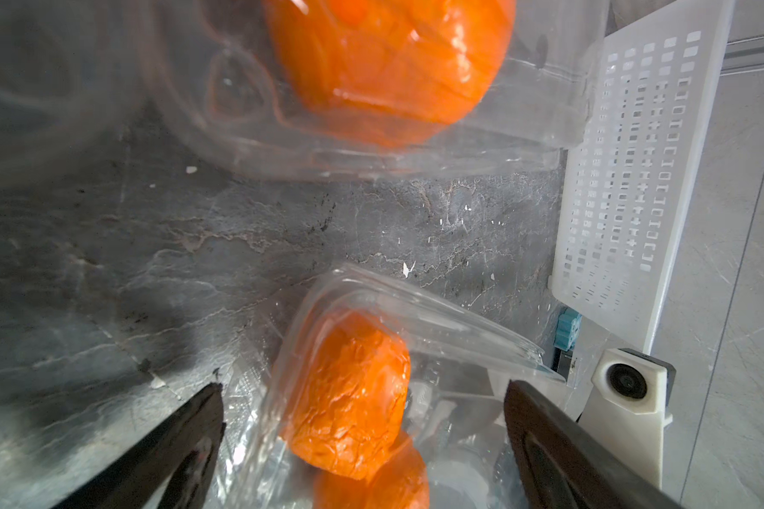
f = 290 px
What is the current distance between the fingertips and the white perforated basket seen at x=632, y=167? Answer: About 33.7 centimetres
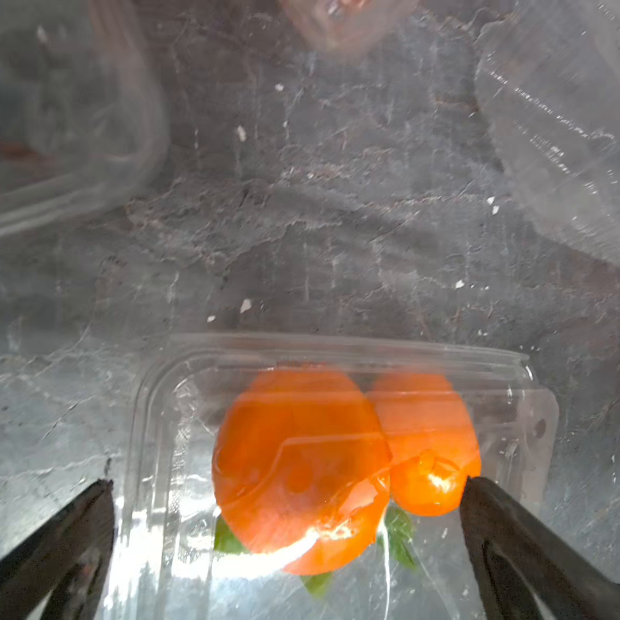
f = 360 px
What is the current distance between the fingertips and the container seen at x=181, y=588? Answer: About 11.2 centimetres
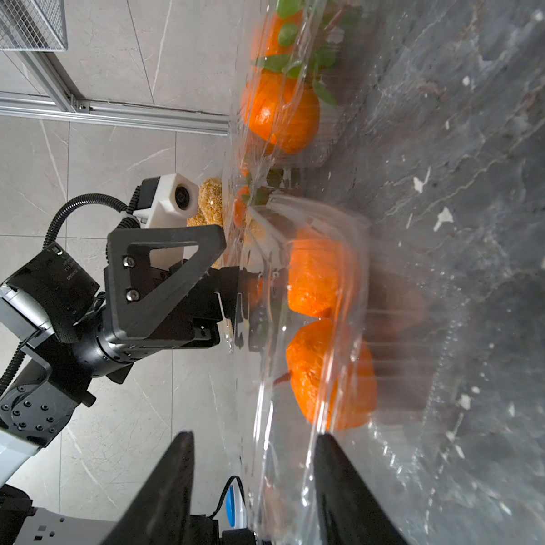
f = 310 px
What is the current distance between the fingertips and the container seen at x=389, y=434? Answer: About 11.2 centimetres
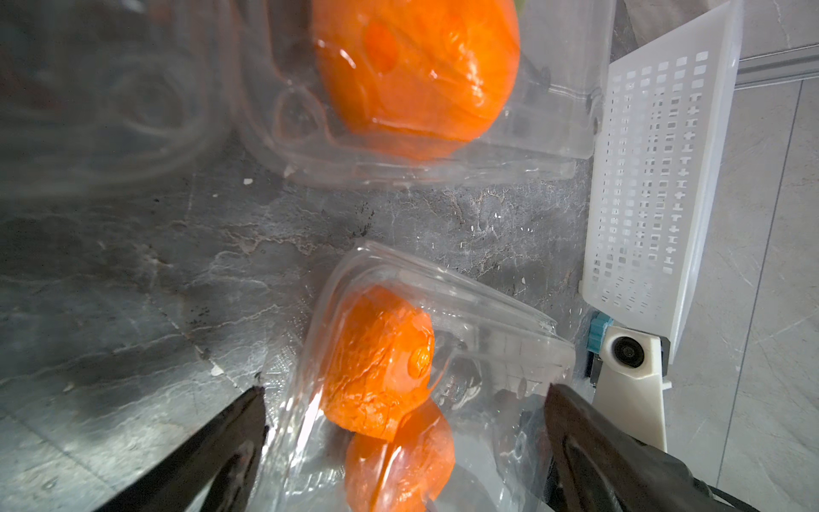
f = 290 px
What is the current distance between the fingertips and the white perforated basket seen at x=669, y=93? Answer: About 36.0 centimetres
